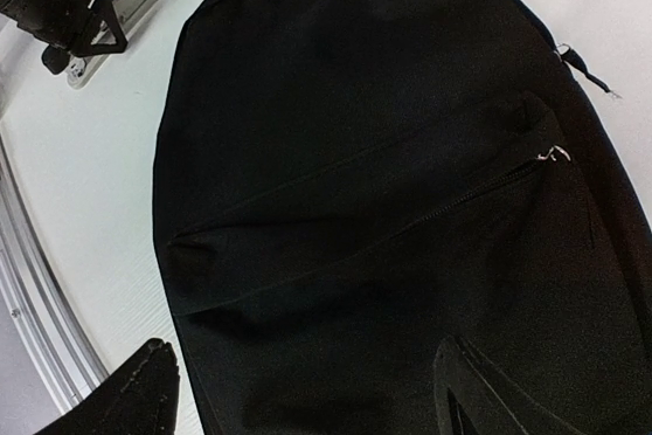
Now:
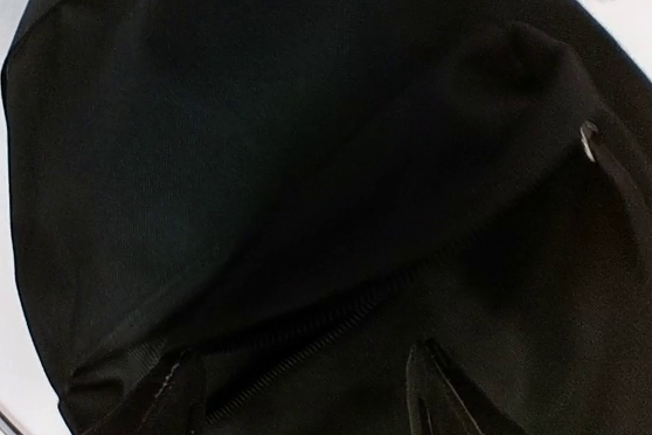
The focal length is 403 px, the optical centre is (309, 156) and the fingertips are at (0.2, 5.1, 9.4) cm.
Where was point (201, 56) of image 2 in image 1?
[342, 60]
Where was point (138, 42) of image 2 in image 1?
[302, 37]
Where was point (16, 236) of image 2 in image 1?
[163, 135]
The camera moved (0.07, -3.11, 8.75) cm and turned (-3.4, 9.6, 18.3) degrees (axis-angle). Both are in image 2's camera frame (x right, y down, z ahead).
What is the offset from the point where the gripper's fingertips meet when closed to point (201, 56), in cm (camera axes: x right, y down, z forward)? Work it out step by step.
In image 1: (342, 60)
Lens distortion: too large to triangulate
Estimated depth ≈ 14.9 cm
Right of the camera ≈ -4.2 cm
Down from the camera ≈ -3.9 cm
From the fingertips = (right, down, depth) − fingertips = (-4.2, -3.9, 14.9) − (0.2, 5.1, 9.4) = (-4.4, -9.0, 5.5) cm
Between the fingers? no
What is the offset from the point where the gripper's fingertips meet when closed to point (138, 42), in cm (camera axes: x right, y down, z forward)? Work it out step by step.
In image 1: (302, 37)
Lens distortion: too large to triangulate
Estimated depth ≈ 15.8 cm
Right of the camera ≈ -7.3 cm
Down from the camera ≈ -4.9 cm
From the fingertips = (right, down, depth) − fingertips = (-7.3, -4.9, 15.8) − (0.2, 5.1, 9.4) = (-7.5, -10.0, 6.4) cm
Between the fingers? no
